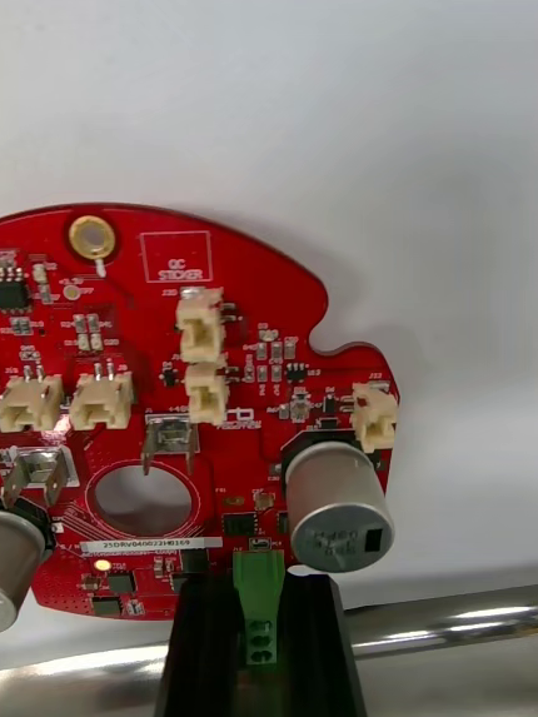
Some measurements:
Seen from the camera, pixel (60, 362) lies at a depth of 7.7 centimetres.
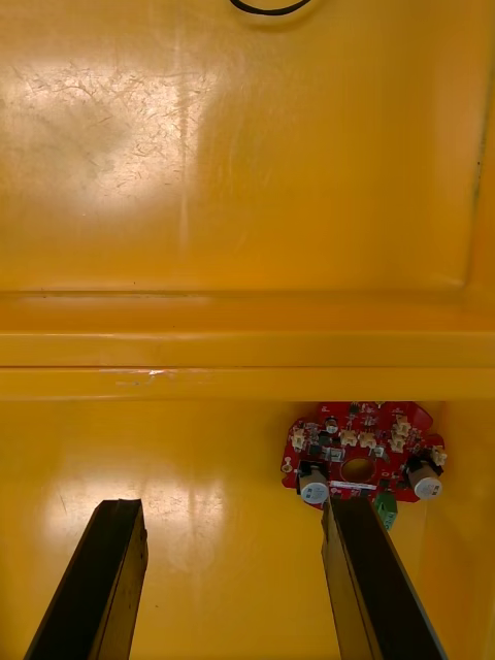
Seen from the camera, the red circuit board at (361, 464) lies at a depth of 24.1 centimetres.
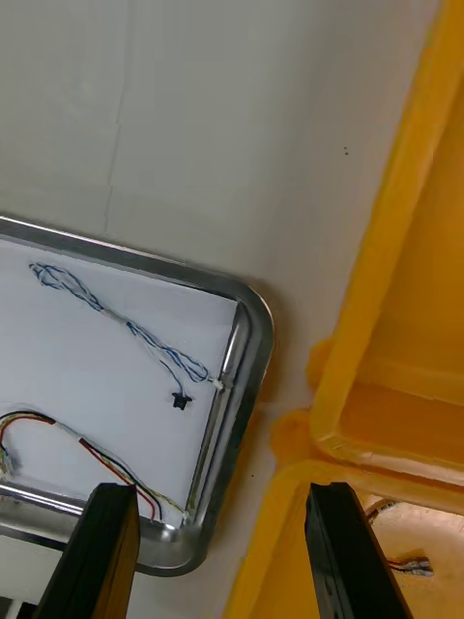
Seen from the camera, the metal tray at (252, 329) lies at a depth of 24.1 centimetres.
